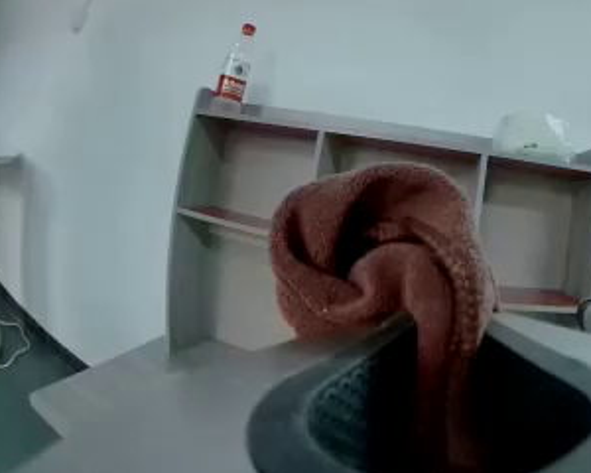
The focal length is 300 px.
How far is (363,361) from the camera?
0.078 metres

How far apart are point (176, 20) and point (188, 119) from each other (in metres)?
0.352

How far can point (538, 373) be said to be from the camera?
55 mm

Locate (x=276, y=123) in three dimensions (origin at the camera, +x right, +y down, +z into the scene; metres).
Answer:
(-0.046, -0.215, 0.579)

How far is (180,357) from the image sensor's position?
74.2 cm

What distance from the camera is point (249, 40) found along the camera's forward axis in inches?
27.46

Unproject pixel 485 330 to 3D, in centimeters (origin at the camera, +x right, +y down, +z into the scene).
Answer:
(5.5, 3.2, 8.0)

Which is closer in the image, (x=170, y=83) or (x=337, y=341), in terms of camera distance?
(x=337, y=341)

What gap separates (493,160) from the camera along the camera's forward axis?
45.1cm

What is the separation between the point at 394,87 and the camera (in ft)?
1.941

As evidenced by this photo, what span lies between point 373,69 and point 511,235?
0.502 meters

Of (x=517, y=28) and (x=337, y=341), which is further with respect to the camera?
(x=517, y=28)

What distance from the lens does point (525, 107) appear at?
1.556 ft

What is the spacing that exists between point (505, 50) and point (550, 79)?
13.5 cm

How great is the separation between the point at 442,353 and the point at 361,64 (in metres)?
0.692

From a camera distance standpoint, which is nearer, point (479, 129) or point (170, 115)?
point (479, 129)

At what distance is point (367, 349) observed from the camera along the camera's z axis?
0.268 ft
